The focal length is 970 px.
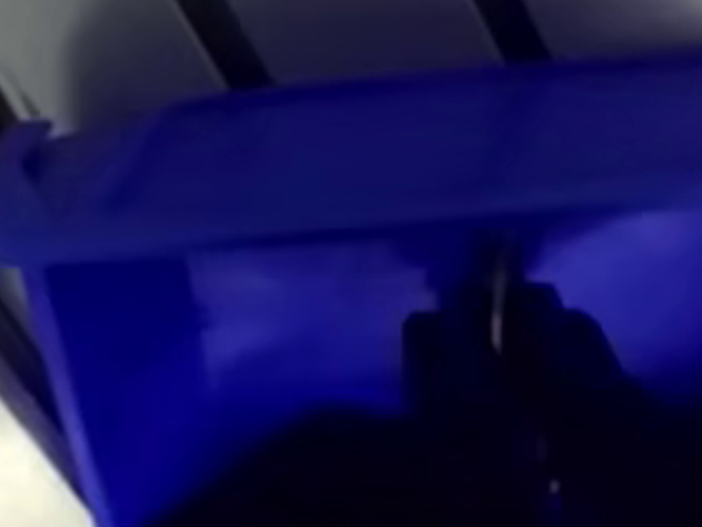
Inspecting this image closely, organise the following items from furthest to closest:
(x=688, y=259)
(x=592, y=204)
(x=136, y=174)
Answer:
(x=688, y=259) → (x=136, y=174) → (x=592, y=204)

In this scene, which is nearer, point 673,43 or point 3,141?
point 3,141

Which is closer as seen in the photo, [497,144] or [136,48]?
[497,144]

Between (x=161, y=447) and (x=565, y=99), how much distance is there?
10.3cm

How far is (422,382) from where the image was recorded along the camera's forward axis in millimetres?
150

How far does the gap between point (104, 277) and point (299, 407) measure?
0.063 meters

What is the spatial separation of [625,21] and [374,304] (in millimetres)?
77

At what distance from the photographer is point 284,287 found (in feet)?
0.652

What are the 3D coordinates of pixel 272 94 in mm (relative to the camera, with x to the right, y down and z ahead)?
(-15, -31, 177)

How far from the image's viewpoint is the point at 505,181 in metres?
0.119

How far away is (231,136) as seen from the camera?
15.4cm

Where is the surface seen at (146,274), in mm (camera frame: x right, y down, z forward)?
(-39, 2, 181)

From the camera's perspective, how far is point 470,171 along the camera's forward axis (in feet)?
0.405

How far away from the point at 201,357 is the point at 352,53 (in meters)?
0.072

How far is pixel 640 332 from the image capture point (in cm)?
20.2

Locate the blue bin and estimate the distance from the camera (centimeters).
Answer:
(520, 161), 12.6 centimeters

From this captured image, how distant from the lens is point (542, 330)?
15.9 centimetres

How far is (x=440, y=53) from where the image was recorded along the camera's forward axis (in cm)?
18.1
